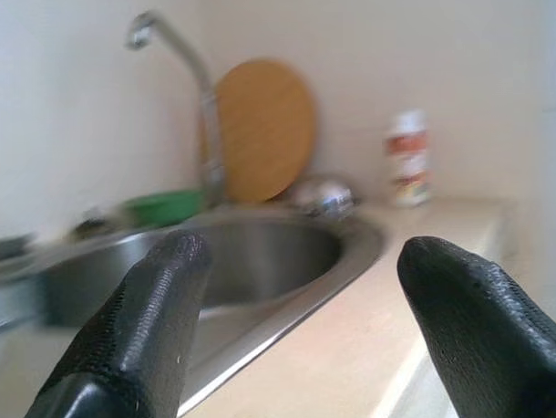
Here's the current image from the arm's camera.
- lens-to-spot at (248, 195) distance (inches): 30.4
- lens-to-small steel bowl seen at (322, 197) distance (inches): 23.4
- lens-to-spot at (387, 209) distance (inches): 21.5
